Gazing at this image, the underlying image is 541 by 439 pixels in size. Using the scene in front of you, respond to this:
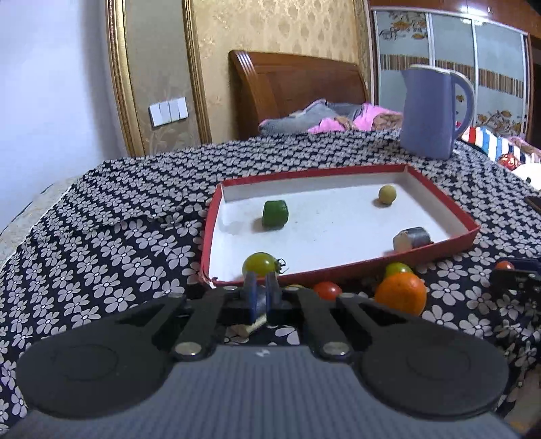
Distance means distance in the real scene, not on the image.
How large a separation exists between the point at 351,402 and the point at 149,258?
11.28 inches

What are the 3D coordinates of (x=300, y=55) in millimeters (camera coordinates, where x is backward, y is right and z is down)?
(-1466, 259, -1099)

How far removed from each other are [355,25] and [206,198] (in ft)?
9.553

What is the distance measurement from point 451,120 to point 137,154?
1.035 metres

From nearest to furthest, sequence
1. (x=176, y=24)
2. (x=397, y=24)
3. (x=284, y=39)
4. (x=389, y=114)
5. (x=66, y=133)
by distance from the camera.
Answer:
(x=66, y=133) → (x=176, y=24) → (x=284, y=39) → (x=389, y=114) → (x=397, y=24)

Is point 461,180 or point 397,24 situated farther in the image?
point 397,24

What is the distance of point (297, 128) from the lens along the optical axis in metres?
1.253

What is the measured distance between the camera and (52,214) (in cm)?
41.1

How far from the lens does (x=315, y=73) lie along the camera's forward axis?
5.161ft

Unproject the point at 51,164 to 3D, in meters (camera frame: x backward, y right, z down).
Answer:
(-0.658, -0.764, -0.185)

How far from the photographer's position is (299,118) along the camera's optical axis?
4.363ft

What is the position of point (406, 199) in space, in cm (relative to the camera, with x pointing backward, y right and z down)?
(-34.2, 22.2, -2.5)

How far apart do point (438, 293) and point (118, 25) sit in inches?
44.07

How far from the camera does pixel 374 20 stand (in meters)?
2.533

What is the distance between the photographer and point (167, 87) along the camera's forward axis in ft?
2.911

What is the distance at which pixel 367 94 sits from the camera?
232.5cm

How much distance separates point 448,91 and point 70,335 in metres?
0.715

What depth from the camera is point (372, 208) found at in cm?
32.8

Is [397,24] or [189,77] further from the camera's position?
[397,24]

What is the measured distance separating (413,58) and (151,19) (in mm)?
3348

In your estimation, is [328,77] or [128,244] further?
[328,77]

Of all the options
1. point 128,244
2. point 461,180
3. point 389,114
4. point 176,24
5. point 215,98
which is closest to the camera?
point 128,244

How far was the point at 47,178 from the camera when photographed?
0.655m
